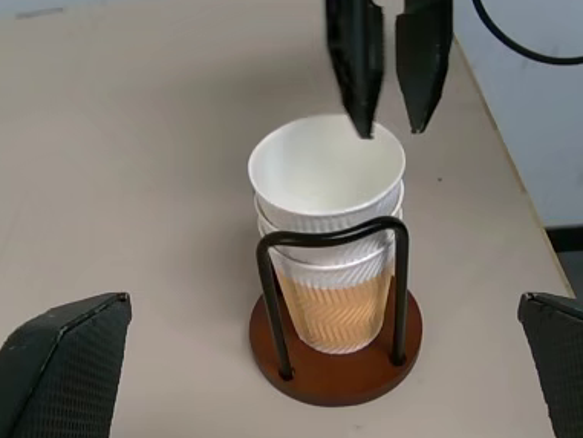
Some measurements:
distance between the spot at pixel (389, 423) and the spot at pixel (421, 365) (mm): 41
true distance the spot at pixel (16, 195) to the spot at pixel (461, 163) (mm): 366
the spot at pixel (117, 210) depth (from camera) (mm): 474
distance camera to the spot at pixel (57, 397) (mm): 70
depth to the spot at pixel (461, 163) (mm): 468
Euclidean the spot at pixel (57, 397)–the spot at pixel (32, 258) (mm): 414
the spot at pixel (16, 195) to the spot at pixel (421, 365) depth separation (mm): 159
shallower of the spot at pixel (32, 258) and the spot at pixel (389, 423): spot at pixel (389, 423)
